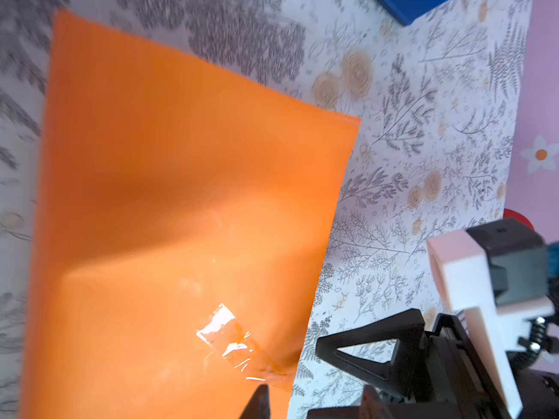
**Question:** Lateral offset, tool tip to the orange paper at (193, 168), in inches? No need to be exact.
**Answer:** 2 in left

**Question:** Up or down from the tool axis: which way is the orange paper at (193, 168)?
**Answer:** up

